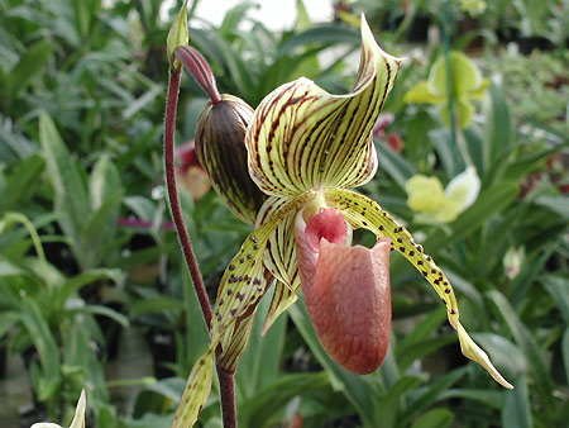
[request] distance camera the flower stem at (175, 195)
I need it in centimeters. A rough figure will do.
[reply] 38 cm
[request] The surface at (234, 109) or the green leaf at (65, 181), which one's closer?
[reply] the surface at (234, 109)
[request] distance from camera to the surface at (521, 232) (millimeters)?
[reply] 1016 mm
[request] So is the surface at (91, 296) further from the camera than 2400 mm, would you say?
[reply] no
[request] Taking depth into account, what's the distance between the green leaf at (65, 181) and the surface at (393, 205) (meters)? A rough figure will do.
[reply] 0.29 m
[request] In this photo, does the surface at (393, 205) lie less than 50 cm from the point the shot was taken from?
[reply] no
